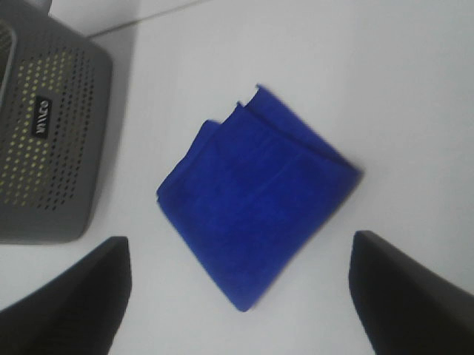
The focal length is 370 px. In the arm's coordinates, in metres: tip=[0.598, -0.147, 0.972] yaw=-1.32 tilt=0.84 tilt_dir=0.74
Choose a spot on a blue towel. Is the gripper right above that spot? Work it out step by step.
Blue towel: at (257, 181)
Going straight down, the gripper lands at: (359, 286)
Offset right in the picture ≈ -0.086 m
Offset up in the picture ≈ 0.103 m
Picture right, in the arm's axes = (cos(yaw), sin(yaw)) = (cos(-1.32), sin(-1.32)) = (0.248, -0.969)
Picture up, in the arm's axes = (-sin(yaw), cos(yaw)) = (0.969, 0.248)
Move = offset right * picture right + offset up * picture up = -0.086 * (0.248, -0.969) + 0.103 * (0.969, 0.248) = (0.078, 0.109) m
Target = tip + move = (0.598, -0.147) + (0.078, 0.109) = (0.676, -0.038) m
Distance to move = sqrt(0.078^2 + 0.109^2) = 0.134 m
Lined up (within 0.02 m)? 0.134 >= 0.02, so no
